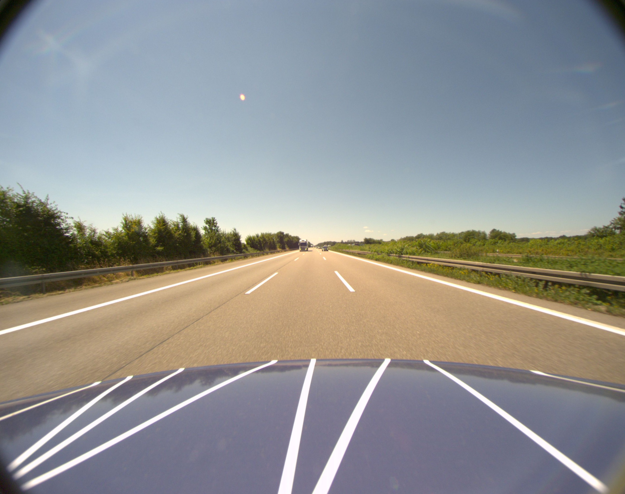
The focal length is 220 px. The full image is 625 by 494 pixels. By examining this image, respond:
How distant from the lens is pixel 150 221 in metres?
19.0

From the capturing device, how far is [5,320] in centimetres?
563

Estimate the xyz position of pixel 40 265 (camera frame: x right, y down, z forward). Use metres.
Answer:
(-13.01, 0.76, 10.45)

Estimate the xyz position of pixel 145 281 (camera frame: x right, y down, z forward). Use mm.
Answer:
(-9326, 1754, 12143)

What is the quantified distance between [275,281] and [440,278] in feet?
24.9

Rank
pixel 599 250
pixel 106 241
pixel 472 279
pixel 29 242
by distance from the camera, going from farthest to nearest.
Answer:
1. pixel 599 250
2. pixel 106 241
3. pixel 29 242
4. pixel 472 279

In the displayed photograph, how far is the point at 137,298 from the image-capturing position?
8005 mm

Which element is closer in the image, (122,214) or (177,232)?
(122,214)

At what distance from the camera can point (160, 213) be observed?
19.3 metres

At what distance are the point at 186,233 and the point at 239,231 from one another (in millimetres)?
17011

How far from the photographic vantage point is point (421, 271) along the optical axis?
12.1 metres

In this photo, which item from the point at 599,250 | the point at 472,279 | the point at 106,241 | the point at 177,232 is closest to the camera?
the point at 472,279

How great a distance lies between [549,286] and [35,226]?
20.2m

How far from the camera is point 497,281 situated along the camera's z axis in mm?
7469

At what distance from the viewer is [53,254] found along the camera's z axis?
35.4 ft

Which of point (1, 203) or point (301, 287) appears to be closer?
point (301, 287)

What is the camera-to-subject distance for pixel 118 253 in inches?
602

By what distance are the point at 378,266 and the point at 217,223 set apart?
2412cm

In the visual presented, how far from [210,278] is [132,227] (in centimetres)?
886

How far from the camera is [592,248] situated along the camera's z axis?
1021 inches

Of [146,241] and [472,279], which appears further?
[146,241]

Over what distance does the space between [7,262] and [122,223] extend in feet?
22.4

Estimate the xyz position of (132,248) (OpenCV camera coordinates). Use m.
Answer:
(-13.01, -0.10, 15.77)
